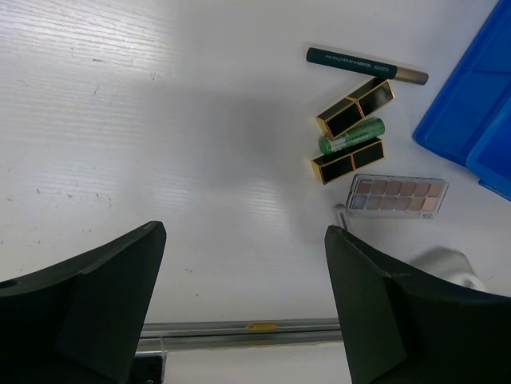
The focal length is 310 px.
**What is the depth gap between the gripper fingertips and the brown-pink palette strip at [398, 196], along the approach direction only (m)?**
0.161 m.

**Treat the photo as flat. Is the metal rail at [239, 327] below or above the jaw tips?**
Below.

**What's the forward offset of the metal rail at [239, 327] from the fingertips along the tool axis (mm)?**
49 mm.

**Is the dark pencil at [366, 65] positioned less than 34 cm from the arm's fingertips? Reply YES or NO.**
YES.

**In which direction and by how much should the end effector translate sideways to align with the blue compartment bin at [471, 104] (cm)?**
21.5 cm to the right.

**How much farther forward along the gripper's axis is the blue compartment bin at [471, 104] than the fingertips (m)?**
0.180 m.

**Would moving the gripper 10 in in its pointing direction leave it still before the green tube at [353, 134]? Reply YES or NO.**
NO.

